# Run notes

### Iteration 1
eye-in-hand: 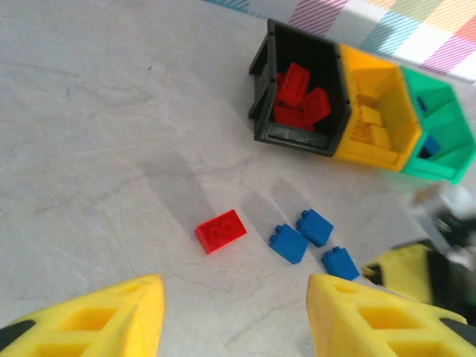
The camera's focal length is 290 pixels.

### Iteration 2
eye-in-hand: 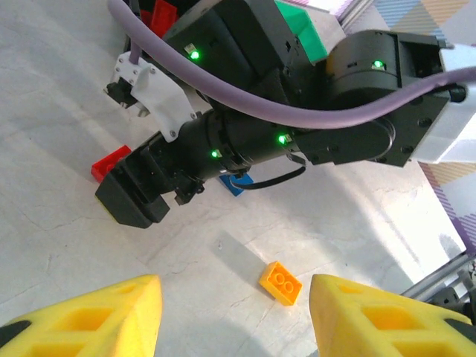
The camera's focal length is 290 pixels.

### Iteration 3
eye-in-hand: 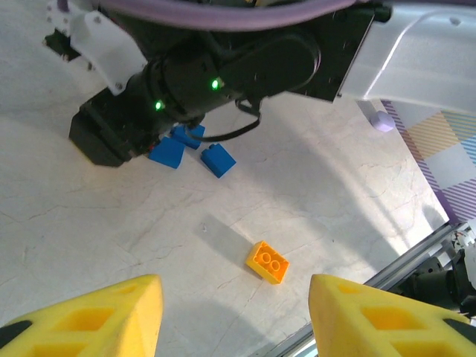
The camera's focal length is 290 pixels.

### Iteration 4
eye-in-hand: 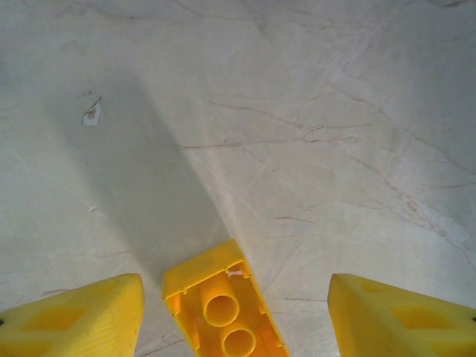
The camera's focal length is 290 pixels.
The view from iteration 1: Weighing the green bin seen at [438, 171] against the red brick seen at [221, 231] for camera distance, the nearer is the red brick.
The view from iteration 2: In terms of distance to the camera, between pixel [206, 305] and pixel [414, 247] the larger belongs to pixel [414, 247].
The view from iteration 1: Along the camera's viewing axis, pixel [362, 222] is 16 in out.
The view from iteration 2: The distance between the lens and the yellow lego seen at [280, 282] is 15 in.
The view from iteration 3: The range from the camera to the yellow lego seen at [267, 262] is 14 in.
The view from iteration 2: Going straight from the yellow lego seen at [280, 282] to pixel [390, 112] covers 11 in.
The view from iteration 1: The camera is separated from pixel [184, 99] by 16 in.
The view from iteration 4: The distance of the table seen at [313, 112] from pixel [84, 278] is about 5 in.
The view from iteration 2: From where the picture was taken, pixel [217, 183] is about 16 in away.
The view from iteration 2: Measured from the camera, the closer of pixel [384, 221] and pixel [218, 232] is pixel [218, 232].
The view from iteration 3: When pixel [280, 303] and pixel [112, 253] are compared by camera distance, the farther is pixel [280, 303].
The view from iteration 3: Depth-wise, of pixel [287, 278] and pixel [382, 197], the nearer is pixel [287, 278].
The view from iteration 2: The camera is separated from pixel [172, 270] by 13 in.
